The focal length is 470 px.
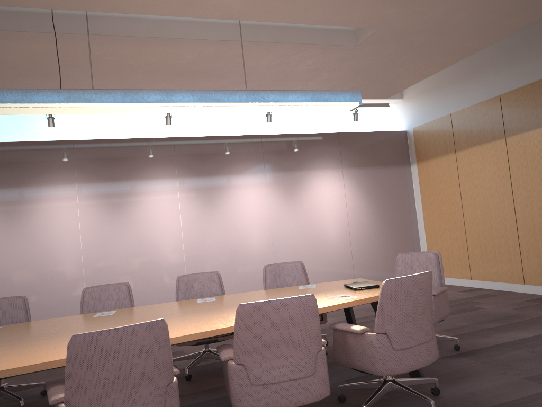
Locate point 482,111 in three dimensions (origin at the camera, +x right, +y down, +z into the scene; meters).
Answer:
(3.42, -1.49, 7.57)

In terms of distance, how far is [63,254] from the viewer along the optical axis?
7.12 meters

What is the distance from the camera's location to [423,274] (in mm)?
3163

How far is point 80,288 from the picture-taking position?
23.5 feet

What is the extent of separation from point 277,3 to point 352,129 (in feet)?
19.5

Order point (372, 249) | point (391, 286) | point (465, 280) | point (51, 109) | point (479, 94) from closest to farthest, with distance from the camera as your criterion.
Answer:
point (391, 286)
point (51, 109)
point (479, 94)
point (465, 280)
point (372, 249)

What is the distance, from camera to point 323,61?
508 centimetres

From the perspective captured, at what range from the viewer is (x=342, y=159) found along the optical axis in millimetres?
8898

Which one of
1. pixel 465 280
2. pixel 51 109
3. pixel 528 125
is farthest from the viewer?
pixel 465 280

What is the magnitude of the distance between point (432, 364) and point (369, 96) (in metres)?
3.93

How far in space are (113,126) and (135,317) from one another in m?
4.86

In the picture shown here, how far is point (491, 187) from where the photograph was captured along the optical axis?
7.53 m

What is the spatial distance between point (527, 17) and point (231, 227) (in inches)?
206

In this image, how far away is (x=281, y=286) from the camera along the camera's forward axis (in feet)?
17.3

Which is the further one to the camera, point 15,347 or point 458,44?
point 458,44

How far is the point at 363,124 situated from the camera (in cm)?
951

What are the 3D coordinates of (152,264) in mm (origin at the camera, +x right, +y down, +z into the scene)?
(-1912, 984, 7552)

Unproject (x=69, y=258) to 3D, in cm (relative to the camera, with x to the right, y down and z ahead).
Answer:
(-307, 84, 715)

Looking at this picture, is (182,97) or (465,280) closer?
(182,97)

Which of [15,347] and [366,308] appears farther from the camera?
[366,308]

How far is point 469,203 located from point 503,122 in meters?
1.48

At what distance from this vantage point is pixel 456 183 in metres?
8.25

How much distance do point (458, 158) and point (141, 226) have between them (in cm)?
550
